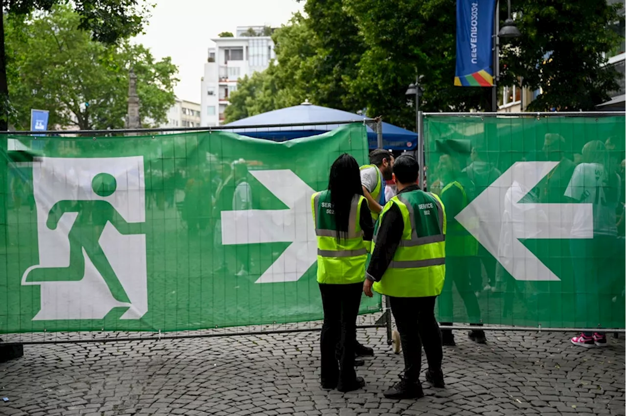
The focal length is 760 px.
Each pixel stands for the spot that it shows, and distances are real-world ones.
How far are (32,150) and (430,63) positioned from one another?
1753 centimetres

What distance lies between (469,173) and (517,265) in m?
0.95

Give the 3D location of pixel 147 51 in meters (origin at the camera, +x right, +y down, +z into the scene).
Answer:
(-11.83, -11.21, 54.56)

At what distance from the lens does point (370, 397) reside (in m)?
5.86

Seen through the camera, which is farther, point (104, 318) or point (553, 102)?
point (553, 102)

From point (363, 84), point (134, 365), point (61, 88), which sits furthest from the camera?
point (61, 88)

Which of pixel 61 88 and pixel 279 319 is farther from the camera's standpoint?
pixel 61 88

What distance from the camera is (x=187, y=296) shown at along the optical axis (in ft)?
23.4

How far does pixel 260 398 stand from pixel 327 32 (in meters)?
29.2

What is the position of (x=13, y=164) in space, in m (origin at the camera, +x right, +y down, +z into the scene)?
(-2.82, -0.41, 7.17)

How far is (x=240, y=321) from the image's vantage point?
7.15 meters

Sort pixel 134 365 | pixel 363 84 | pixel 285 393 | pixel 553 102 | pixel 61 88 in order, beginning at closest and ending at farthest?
1. pixel 285 393
2. pixel 134 365
3. pixel 553 102
4. pixel 363 84
5. pixel 61 88

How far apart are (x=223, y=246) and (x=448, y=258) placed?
6.90 ft

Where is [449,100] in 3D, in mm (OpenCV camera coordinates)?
(4220, -3333, 23594)

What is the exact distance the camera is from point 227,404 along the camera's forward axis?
575 cm

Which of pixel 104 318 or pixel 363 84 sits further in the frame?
pixel 363 84

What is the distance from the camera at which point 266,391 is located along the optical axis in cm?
605

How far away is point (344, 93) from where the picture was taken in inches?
1358

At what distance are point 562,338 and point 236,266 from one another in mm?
3579

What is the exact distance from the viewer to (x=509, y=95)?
4203 cm

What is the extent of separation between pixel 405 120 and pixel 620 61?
306 inches

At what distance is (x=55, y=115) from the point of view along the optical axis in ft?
169

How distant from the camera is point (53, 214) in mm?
7152
